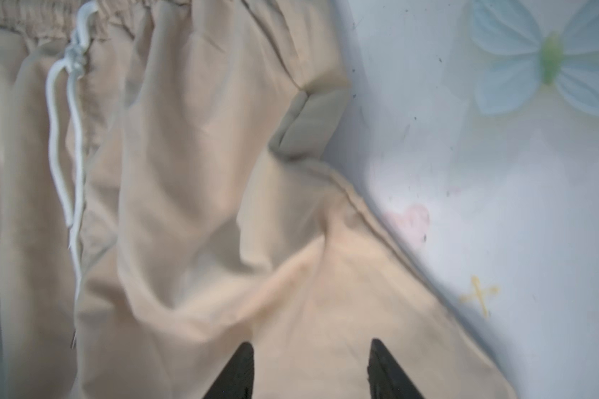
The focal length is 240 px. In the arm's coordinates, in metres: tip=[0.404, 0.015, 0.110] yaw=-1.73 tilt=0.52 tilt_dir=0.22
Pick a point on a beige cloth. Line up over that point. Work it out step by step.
Beige cloth: pixel (209, 161)
Spot straight below the gripper: (328, 285)
Offset right in the image ≈ -0.084 m
Offset up in the image ≈ 0.088 m
Image right, in the arm's axes = (cos(yaw), sin(yaw)) = (cos(-1.73), sin(-1.73)) = (-0.159, -0.987)
Image up, in the arm's axes = (-sin(yaw), cos(yaw)) = (0.987, -0.159)
Move = offset right × image right + offset up × image up = -0.084 × (-0.159, -0.987) + 0.088 × (0.987, -0.159) = (0.100, 0.069) m
New position = tip + move = (0.404, 0.015) + (0.100, 0.069) = (0.504, 0.084) m
Distance to move = √(0.100² + 0.069²) = 0.121 m
Lined up already (within 0.02 m)? 0.121 ≥ 0.02, so no
